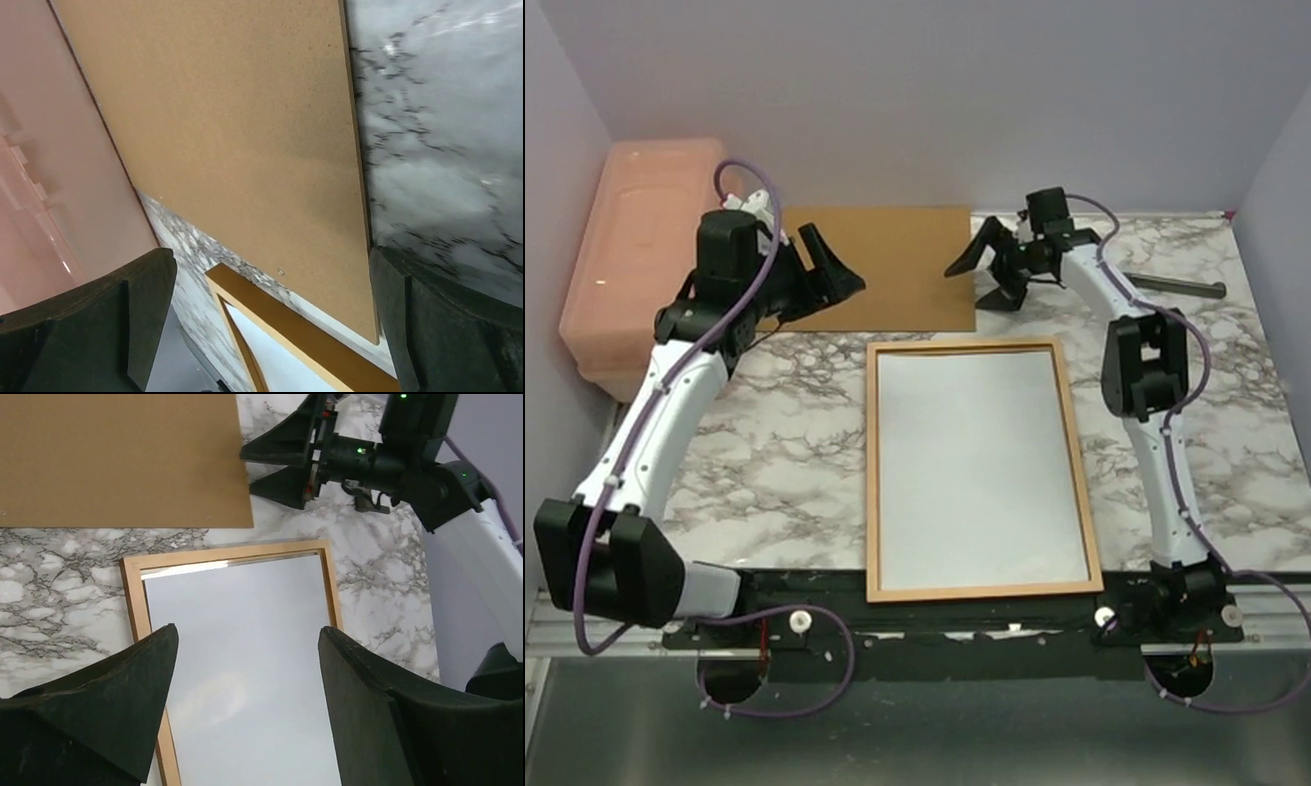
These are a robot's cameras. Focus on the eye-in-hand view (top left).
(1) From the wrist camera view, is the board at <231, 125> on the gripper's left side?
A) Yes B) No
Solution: A) Yes
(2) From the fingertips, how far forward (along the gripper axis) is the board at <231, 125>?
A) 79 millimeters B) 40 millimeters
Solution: A) 79 millimeters
